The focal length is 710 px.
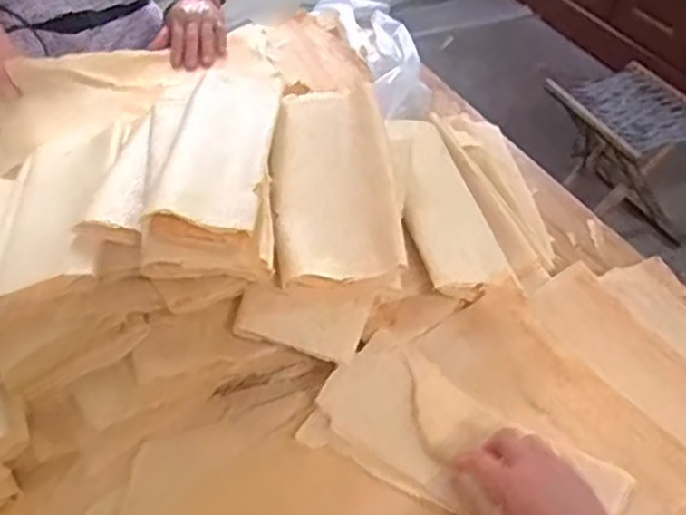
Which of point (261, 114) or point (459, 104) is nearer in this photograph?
point (261, 114)

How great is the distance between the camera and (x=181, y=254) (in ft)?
2.032

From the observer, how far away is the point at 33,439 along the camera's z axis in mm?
636

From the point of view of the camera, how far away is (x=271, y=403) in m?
0.685

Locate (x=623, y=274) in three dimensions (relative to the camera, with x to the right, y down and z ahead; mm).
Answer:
(320, 19, 817)

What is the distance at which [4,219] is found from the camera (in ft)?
2.394

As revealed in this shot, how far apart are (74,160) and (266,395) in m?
0.333

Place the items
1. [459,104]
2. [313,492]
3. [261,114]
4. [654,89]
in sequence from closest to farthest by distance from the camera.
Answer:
1. [313,492]
2. [261,114]
3. [459,104]
4. [654,89]

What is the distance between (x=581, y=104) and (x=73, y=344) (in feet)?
3.865

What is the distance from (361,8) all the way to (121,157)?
660 millimetres

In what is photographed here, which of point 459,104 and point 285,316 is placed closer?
point 285,316

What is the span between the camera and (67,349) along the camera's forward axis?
0.641 m

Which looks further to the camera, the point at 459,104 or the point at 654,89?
the point at 654,89

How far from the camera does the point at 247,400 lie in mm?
697

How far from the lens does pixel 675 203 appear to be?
5.393 ft

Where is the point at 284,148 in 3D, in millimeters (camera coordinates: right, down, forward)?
(-63, -117, 757)

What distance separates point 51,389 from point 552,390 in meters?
0.470

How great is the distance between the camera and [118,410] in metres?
0.628

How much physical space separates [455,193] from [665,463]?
346 mm

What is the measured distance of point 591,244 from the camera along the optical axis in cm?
88.6

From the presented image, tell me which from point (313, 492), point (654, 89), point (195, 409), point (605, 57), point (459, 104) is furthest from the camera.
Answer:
point (605, 57)

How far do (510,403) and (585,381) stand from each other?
8.3 centimetres

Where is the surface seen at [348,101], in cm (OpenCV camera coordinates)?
(0.6, -17.5, 79.5)
